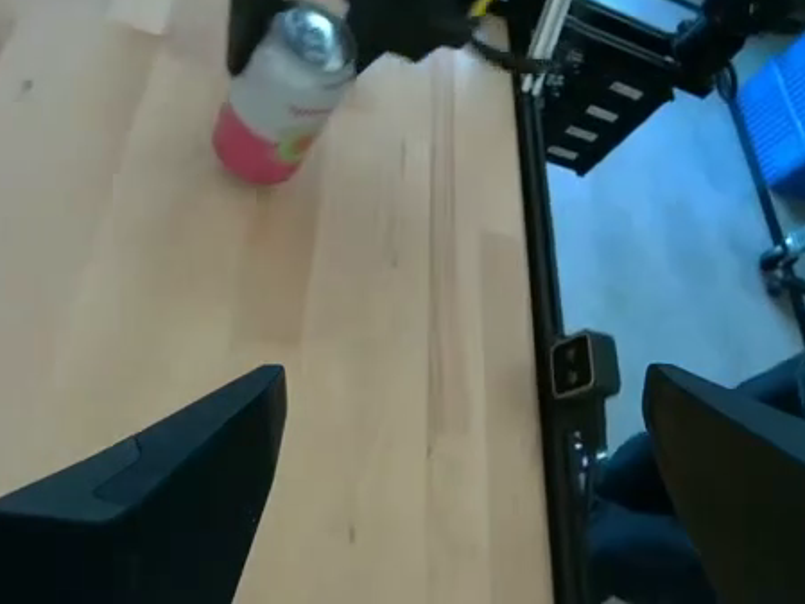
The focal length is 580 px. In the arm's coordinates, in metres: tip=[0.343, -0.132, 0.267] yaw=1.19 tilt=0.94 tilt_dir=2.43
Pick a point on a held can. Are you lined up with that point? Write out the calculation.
Held can: pixel (276, 110)
Where the gripper would land if lowered vertically: (230, 540)
Offset right in the picture ≈ -0.021 m (measured in the arm's xy plane; from this camera angle, the point appears right of the landing spot)
Offset up in the picture ≈ 0.232 m
Picture right, in the arm's axes = (cos(yaw), sin(yaw)) = (cos(1.19), sin(1.19)) = (0.372, 0.928)
Picture up, in the arm's axes = (-sin(yaw), cos(yaw)) = (-0.928, 0.372)
Move = offset right × picture right + offset up × picture up = -0.021 × (0.372, 0.928) + 0.232 × (-0.928, 0.372) = (-0.223, 0.067) m
Target = tip + move = (0.343, -0.132) + (-0.223, 0.067) = (0.120, -0.065) m
Length of the move = √((-0.223)² + 0.067²) = 0.233 m
Lined up (within 0.02 m)? 0.233 ≥ 0.02, so no
